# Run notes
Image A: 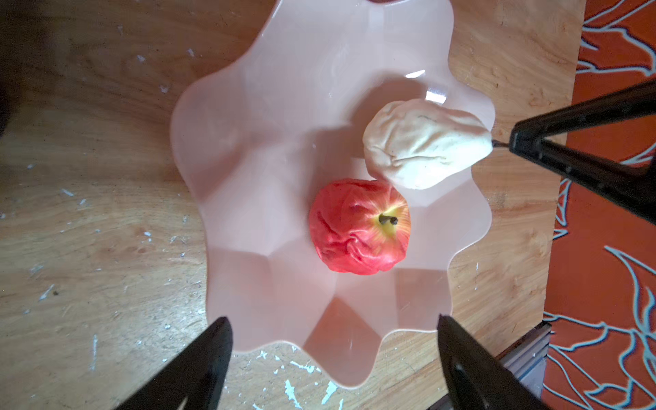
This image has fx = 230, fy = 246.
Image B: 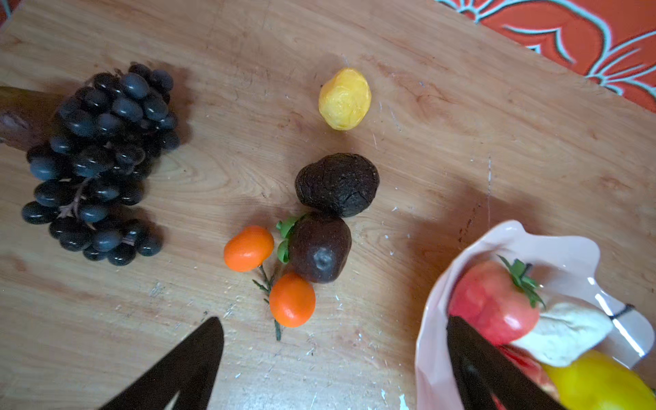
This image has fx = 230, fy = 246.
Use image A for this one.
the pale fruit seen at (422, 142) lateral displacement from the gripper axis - Right by 6cm.
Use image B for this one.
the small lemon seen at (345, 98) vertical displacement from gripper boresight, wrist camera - Up by 7cm.
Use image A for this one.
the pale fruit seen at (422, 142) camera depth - 16cm.
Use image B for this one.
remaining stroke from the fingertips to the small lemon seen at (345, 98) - 18cm.
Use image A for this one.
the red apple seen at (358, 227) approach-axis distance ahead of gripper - 6cm.
